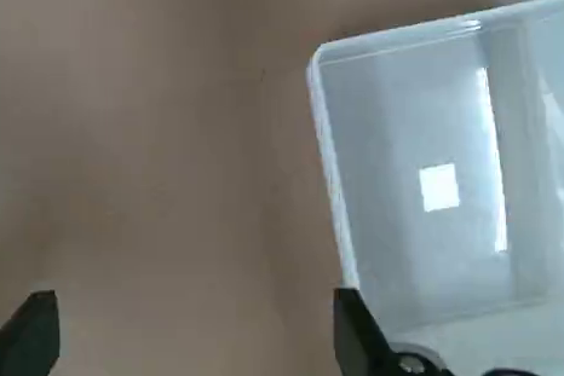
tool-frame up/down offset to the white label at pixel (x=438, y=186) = Down: 4 cm.
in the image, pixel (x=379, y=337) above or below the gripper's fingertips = Below.
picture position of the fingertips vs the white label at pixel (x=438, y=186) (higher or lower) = Lower.
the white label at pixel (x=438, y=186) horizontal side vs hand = Right.
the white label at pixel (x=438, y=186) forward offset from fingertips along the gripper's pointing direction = 32 cm.
